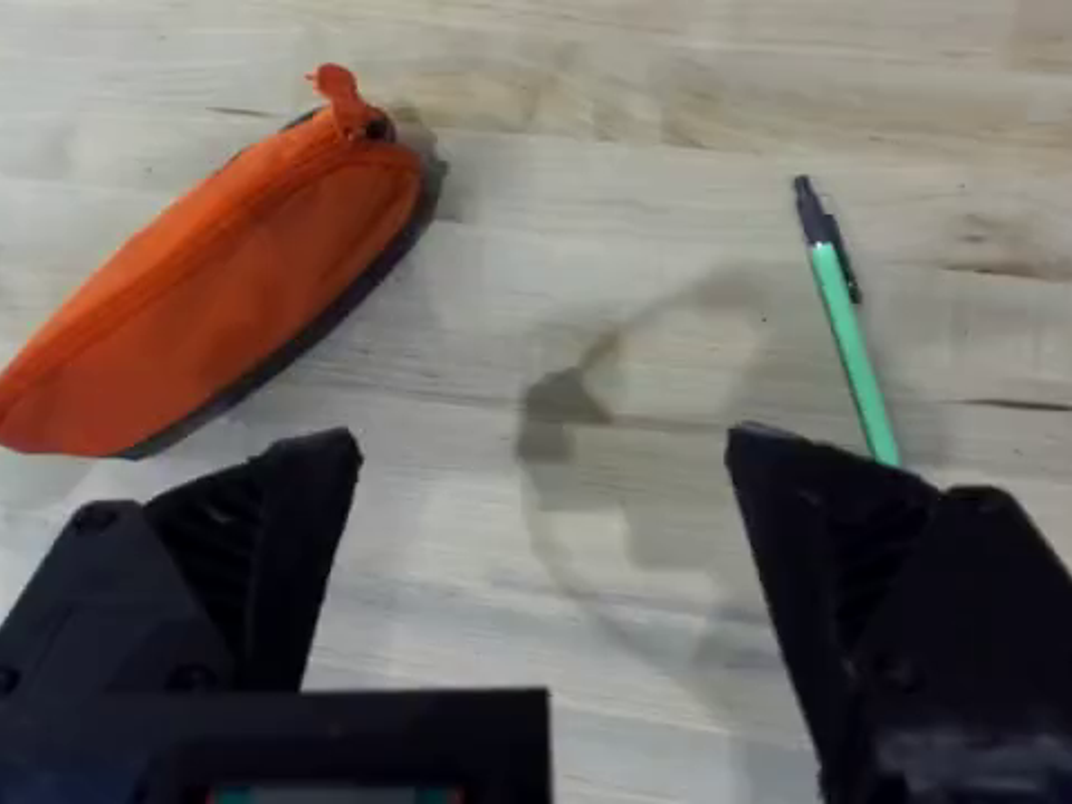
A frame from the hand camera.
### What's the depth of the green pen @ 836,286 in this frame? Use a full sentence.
The camera sees the green pen @ 836,286 at a depth of 37.5 centimeters.

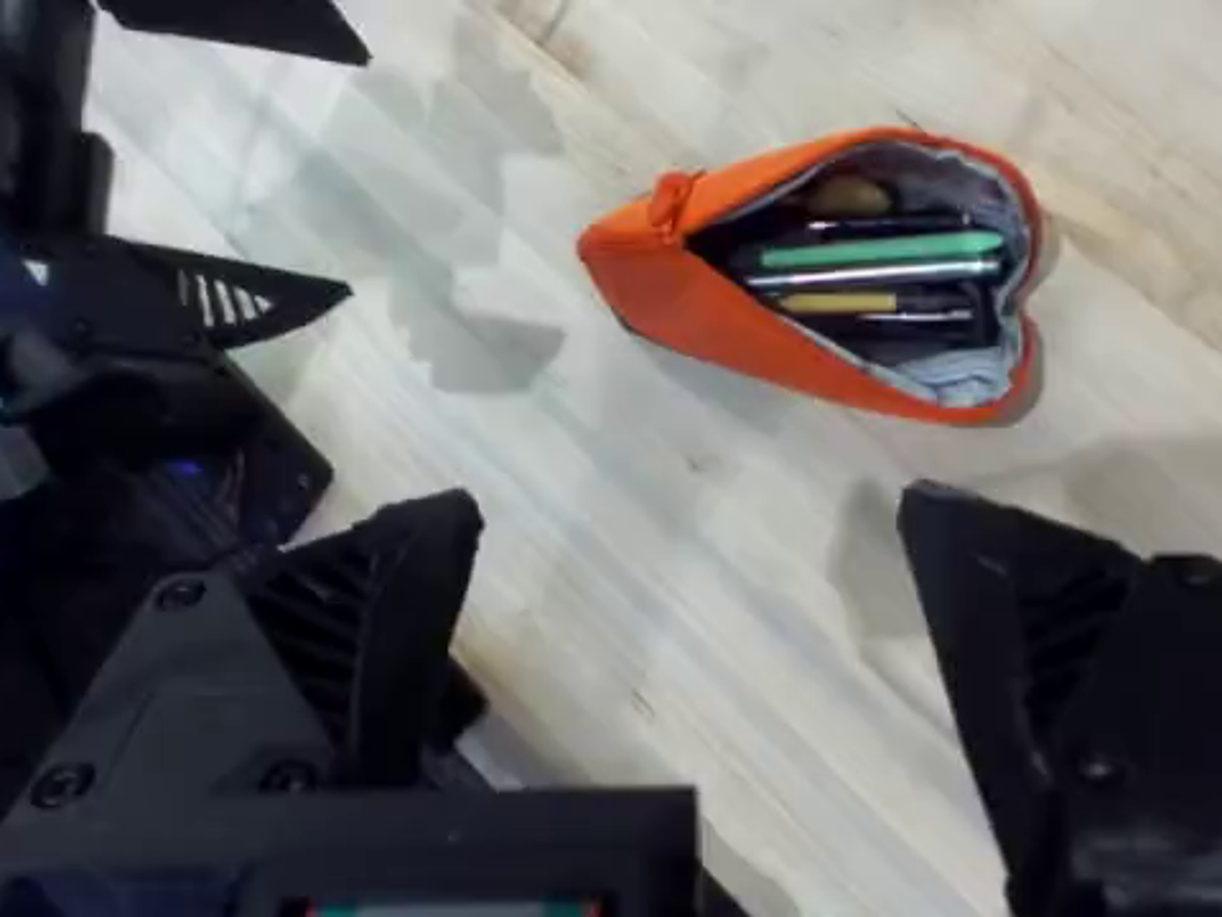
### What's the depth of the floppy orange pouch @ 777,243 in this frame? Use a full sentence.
The camera sees the floppy orange pouch @ 777,243 at a depth of 46.4 centimeters.

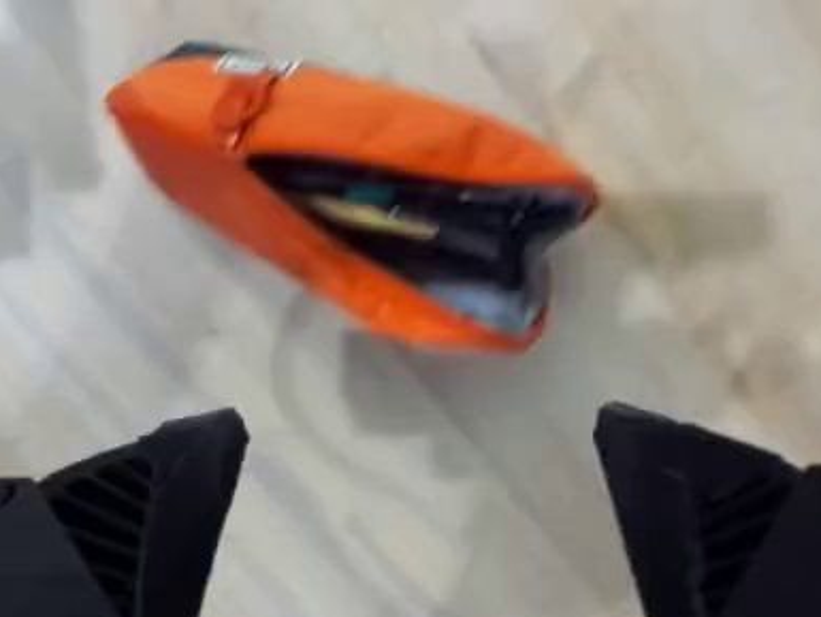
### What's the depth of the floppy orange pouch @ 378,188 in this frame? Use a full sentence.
The camera sees the floppy orange pouch @ 378,188 at a depth of 38.5 centimeters.

